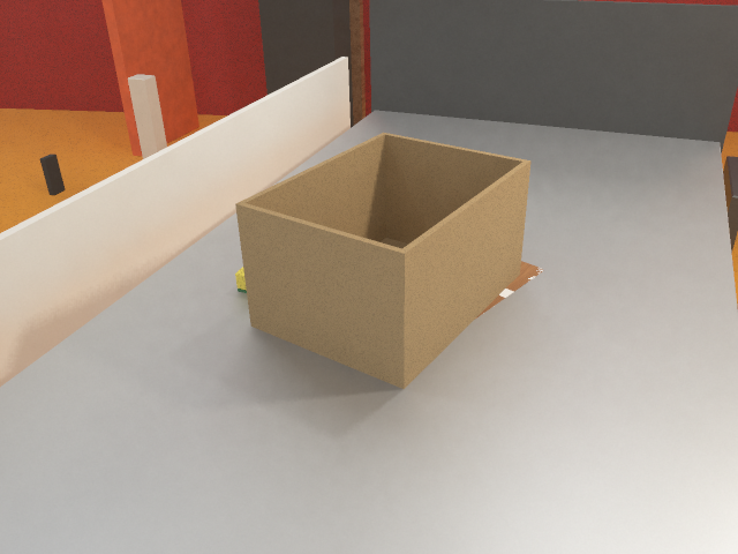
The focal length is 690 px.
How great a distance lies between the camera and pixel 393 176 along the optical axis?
1.34 metres

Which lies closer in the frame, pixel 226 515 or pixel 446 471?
pixel 226 515

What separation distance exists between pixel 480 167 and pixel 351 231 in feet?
0.87

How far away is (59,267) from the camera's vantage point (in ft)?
3.99

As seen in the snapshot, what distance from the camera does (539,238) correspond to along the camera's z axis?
55.27 inches

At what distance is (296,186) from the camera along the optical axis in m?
1.13

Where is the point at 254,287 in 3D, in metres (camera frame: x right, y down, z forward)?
(-0.182, 0.017, 1.097)

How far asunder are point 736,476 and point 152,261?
112.6 centimetres

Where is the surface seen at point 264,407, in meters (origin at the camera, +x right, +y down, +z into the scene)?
(-0.146, 0.183, 0.965)

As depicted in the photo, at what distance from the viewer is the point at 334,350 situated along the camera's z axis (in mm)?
1046

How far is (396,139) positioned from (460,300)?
1.244 ft

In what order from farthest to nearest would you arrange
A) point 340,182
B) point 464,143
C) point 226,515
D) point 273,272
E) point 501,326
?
point 464,143
point 340,182
point 501,326
point 273,272
point 226,515

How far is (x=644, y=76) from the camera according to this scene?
6.171 ft

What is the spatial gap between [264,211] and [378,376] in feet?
0.96

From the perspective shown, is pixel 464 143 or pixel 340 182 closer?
pixel 340 182

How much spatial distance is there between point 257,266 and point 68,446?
36.4 cm

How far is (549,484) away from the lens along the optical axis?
32.77 inches

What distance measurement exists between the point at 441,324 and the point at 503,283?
0.741ft

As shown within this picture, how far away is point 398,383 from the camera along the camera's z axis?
3.267ft

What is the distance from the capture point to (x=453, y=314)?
3.512ft

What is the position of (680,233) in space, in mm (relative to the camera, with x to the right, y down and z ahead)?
(636, -88, 1408)

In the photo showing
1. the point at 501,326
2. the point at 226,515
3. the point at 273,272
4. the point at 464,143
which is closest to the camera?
the point at 226,515

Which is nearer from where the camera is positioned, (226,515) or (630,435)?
(226,515)
